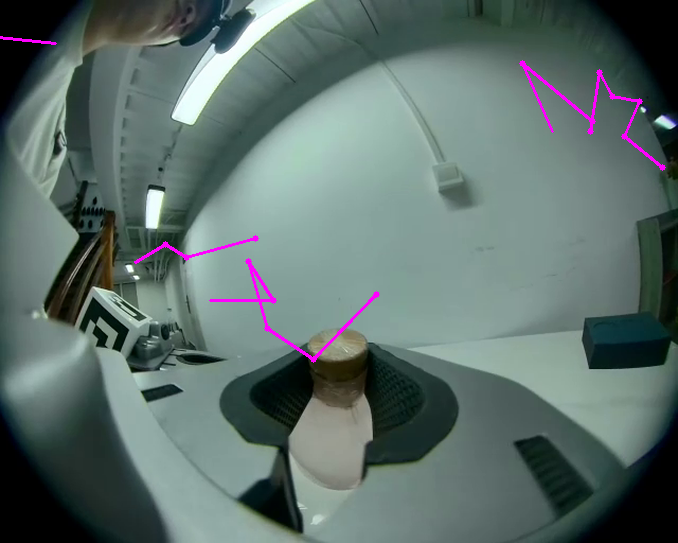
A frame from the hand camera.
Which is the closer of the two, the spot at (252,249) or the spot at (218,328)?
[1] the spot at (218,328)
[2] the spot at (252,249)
2
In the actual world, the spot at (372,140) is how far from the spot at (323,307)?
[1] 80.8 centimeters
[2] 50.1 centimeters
1
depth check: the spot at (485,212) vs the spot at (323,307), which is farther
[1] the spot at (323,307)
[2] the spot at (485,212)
1
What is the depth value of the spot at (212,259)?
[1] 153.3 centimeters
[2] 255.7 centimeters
1
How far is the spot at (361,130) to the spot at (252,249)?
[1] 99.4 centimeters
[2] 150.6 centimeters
1
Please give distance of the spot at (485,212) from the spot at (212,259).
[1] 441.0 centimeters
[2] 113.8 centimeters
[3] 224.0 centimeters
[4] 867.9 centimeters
3
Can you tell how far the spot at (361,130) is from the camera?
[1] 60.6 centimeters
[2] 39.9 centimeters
1
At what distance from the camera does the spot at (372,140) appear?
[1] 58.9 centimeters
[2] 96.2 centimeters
1
